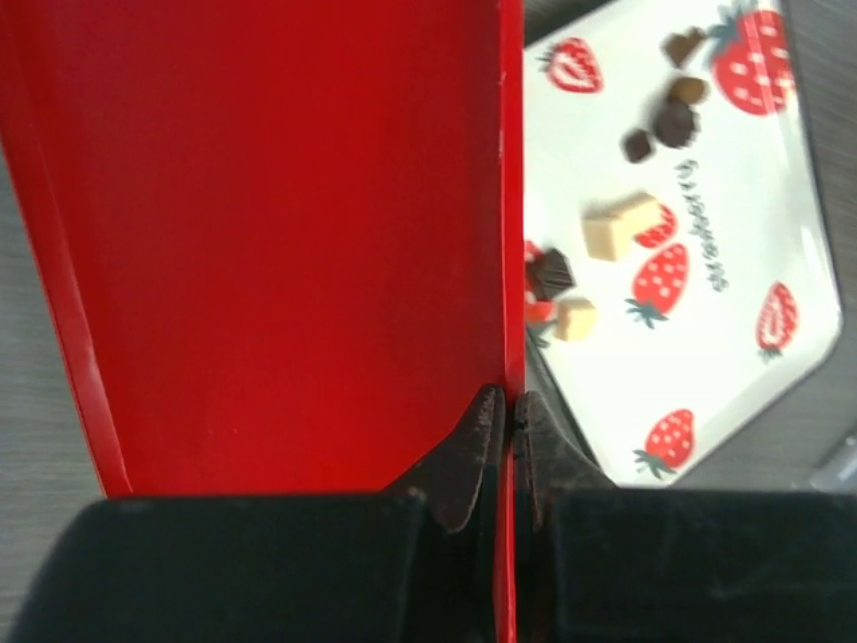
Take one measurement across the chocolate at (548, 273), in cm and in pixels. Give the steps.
Physical size ≈ 2.8 cm
Endpoints: (538, 257), (560, 293)
Apparent size = √((560 − 538)² + (293 − 257)²) = 42 px
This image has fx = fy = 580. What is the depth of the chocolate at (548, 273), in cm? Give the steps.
Distance = focal length × physical size / apparent size = 580 × 2.8 / 42 = 38.7 cm
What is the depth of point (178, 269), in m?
0.147
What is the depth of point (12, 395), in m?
0.281
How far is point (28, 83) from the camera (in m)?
0.144
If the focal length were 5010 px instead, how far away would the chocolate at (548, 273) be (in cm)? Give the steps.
Distance = focal length × physical size / apparent size = 5010 × 2.8 / 42 = 334.0 cm
